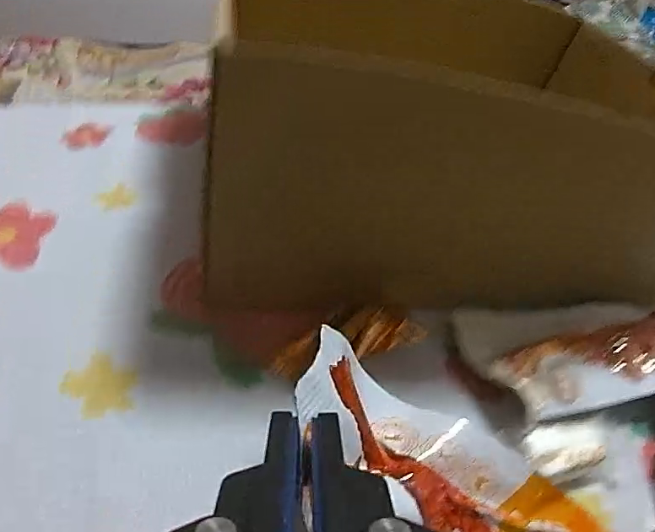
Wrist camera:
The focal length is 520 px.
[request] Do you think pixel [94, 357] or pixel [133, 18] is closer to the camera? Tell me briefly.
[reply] Should be pixel [94, 357].
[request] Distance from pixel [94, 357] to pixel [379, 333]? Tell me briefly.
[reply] Roughly 120 mm.
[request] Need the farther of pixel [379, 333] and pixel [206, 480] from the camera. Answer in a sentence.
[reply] My answer is pixel [379, 333].
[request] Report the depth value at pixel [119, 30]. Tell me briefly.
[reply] Estimated at 1799 mm.
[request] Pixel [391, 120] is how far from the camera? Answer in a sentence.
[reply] That's 173 mm.
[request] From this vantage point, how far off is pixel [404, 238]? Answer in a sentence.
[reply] It's about 215 mm away.
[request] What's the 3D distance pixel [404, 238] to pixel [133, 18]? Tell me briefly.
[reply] Just about 2002 mm.
